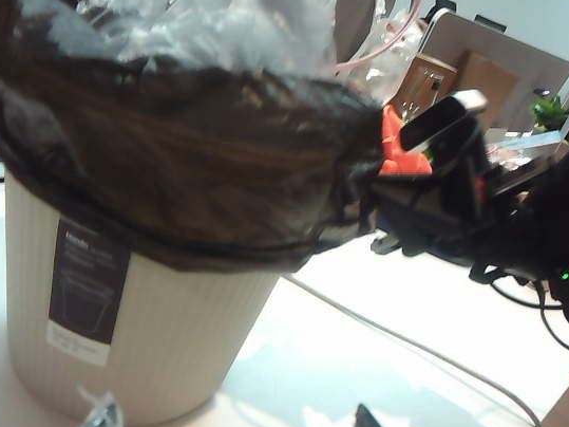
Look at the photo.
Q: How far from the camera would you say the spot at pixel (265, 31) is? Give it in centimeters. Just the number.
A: 24.2
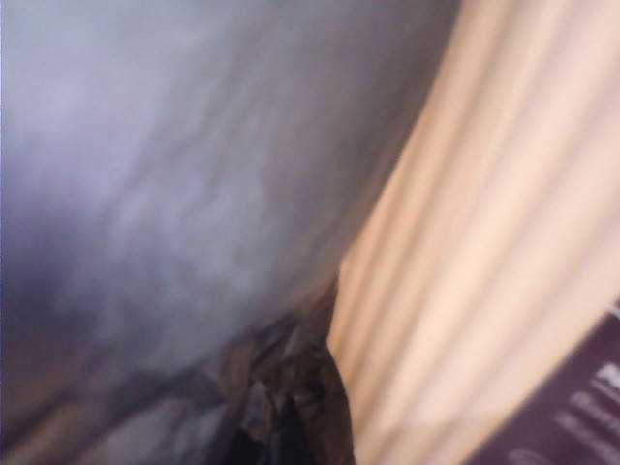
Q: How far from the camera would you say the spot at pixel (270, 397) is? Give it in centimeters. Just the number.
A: 9.3
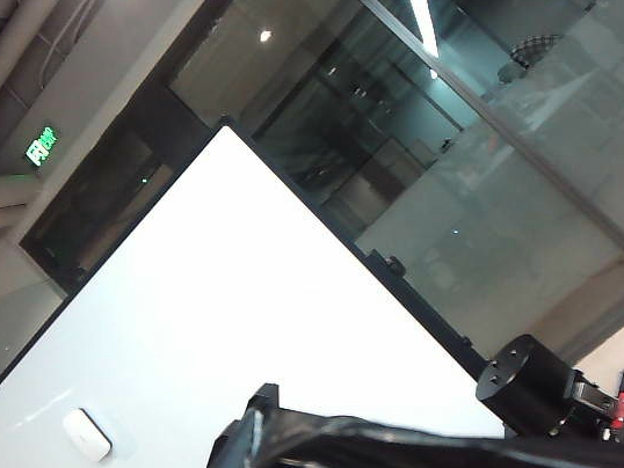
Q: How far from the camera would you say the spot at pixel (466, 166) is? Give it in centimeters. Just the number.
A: 281.2
